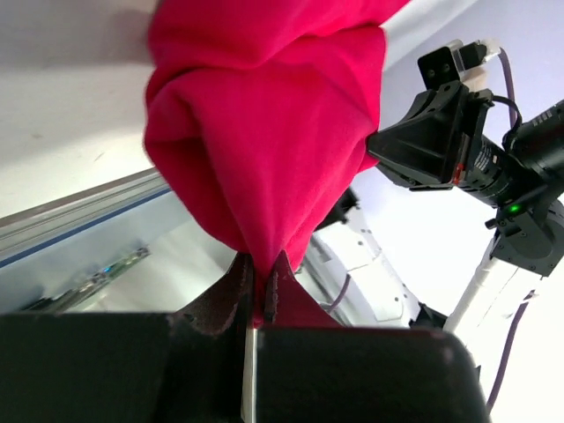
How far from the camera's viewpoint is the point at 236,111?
12.5 centimetres

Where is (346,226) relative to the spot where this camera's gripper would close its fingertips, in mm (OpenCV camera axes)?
(100, 1, 343)

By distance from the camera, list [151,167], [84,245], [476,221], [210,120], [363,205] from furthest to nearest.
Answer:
[363,205], [476,221], [84,245], [151,167], [210,120]

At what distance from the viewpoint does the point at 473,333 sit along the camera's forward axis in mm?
444

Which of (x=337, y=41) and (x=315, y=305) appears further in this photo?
(x=337, y=41)

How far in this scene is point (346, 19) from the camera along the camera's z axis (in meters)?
0.181

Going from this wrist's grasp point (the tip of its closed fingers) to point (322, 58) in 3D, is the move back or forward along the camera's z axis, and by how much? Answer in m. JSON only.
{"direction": "forward", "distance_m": 0.028}

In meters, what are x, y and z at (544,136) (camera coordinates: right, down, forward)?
(0.247, -0.073, 0.320)

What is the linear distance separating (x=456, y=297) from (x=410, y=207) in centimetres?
24.0

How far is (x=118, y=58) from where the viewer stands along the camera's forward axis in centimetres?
11.6

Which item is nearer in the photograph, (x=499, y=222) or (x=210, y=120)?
(x=210, y=120)

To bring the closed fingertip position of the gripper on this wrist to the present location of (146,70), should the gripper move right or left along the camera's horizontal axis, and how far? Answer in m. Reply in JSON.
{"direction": "left", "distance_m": 0.047}

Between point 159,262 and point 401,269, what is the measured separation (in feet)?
2.377

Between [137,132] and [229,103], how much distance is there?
0.086 m

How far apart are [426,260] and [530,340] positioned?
0.809 ft

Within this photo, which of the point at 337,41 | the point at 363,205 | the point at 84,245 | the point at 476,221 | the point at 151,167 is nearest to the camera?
the point at 337,41

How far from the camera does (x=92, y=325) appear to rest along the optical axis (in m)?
0.033

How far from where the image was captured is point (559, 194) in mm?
335

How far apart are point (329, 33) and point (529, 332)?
76.6 cm

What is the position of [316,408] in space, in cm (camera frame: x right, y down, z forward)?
(0.3, 1.6, 2.9)

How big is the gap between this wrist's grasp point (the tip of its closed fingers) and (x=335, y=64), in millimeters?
110

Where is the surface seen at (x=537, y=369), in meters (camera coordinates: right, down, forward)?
(0.524, 0.319, 0.698)

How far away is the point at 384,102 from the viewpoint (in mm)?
703

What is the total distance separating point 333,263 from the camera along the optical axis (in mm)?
880

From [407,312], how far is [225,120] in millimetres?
482

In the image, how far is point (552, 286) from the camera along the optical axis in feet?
2.084

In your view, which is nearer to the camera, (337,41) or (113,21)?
(113,21)
